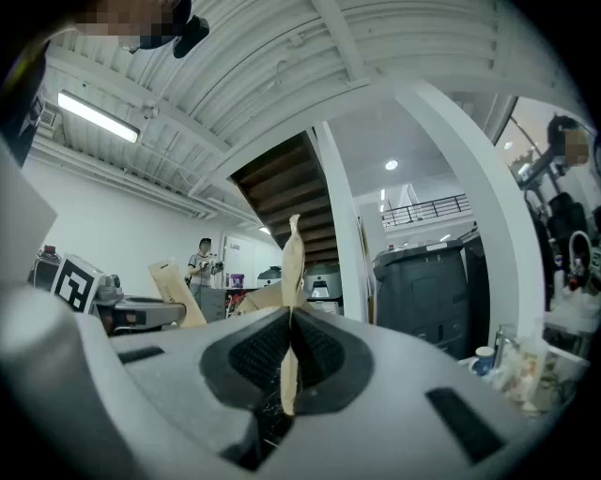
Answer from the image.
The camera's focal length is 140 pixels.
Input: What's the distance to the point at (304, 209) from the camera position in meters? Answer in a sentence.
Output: The point at (304, 209) lies at roughly 2.05 meters from the camera.
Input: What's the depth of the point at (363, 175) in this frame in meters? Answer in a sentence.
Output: The camera sees the point at (363, 175) at a depth of 4.81 meters.
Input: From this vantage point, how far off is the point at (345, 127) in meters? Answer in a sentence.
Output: In camera coordinates, the point at (345, 127) has a depth of 3.01 meters.
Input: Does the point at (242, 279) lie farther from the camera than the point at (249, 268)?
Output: no
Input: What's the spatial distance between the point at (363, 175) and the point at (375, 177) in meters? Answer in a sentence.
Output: The actual distance between the point at (363, 175) and the point at (375, 177) is close to 0.59 meters.
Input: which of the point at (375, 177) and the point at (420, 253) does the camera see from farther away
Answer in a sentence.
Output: Comparing how far the point at (375, 177) and the point at (420, 253) are from the camera, the farther is the point at (375, 177).
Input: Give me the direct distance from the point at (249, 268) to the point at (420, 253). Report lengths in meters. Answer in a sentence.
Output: The point at (249, 268) and the point at (420, 253) are 3.39 meters apart.
